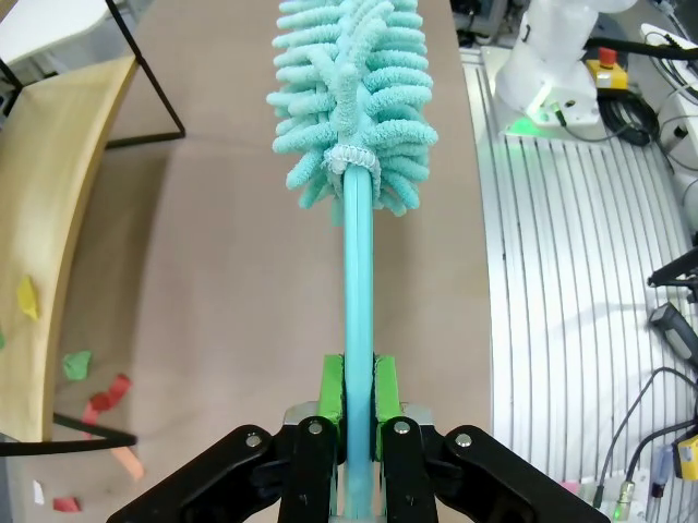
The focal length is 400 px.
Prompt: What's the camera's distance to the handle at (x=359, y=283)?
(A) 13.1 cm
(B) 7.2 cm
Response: A

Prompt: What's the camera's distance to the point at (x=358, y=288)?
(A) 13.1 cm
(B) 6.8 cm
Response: A

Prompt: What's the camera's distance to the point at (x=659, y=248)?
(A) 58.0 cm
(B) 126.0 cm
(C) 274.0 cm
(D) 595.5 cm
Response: A

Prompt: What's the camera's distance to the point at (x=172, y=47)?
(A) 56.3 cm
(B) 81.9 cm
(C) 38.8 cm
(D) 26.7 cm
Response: A

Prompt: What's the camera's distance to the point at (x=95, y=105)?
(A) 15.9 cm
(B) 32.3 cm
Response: B

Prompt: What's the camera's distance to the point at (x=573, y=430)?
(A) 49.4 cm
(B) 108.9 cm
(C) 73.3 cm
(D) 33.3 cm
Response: A

